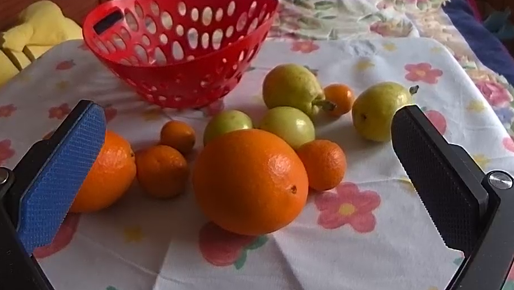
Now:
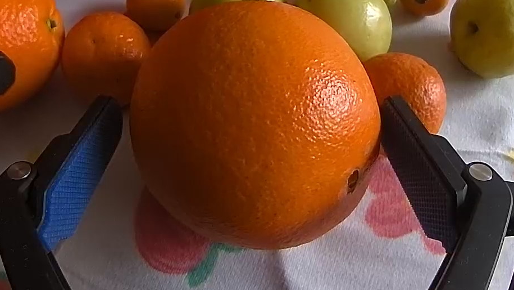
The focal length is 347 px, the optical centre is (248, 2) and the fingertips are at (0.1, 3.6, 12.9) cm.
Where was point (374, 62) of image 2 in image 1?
[302, 146]
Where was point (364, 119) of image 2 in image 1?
[295, 168]
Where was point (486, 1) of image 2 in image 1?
[367, 100]
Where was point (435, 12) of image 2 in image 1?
[346, 111]
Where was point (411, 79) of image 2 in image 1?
[321, 150]
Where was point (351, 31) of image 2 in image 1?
[290, 134]
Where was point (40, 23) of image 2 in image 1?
[128, 157]
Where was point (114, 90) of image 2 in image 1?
[173, 185]
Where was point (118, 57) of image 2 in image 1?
[173, 167]
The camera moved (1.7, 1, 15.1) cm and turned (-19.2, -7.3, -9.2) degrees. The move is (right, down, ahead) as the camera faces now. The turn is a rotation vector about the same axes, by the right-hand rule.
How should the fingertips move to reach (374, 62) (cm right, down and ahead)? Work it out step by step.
Match in image 1: (302, 146)
Lens distortion: large, but it has little effect on this depth
Without the rotation = (302, 146) rotated by (19.2, 7.3, 9.2) degrees = (329, 34)
Shift in x = 329 - 374 = -45 px
Pixels from centre = 329 - 248 = 81 px
Depth = (focal length × move right - pixels from centre × move ahead) / shift = (347 × 1.7 - 81 × 15.1) / (-45) = (589.9 - 1223.1) / (-45) = -633.2 / (-45) = 14.1 cm
Right of the camera ≈ 5.4 cm
Down from the camera ≈ 2.5 cm
Offset = (right, down, depth) - fingertips = (5.4, 2.5, 14.1) - (0.1, 3.6, 12.9) = (5.3, -1.1, 1.2) cm
Between the fingers? no
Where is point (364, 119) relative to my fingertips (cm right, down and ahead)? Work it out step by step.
Match in image 1: (295, 168)
Lens distortion: too large to triangulate
Depth by eye ≈ 8.8 cm
Right of the camera ≈ 3.2 cm
Down from the camera ≈ 3.2 cm
Offset = (right, down, depth) - fingertips = (3.2, 3.2, 8.8) - (0.1, 3.6, 12.9) = (3.1, -0.4, -4.1) cm
Between the fingers? maybe
